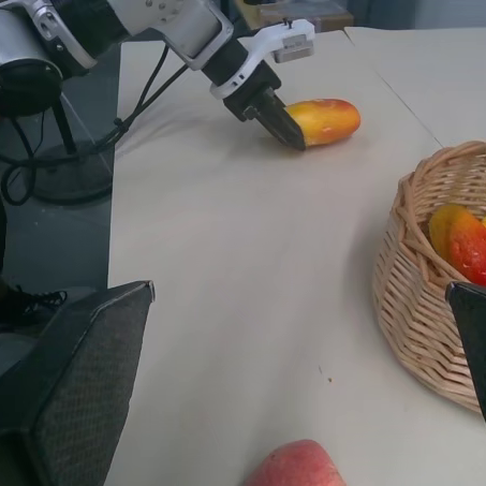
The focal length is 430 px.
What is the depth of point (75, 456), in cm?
6.2
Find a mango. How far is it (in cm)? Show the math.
Position in the image: (326, 120)
Endpoints: (321, 99), (327, 144)
Apparent span = sqrt((327 - 321)**2 + (144 - 99)**2) = 45 px
Physical span ~ 4.9 cm
Depth = focal length * physical span / apparent span = 430 * 4.9 / 45 = 46.8 cm
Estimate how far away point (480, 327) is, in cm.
8.8
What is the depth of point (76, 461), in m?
0.062
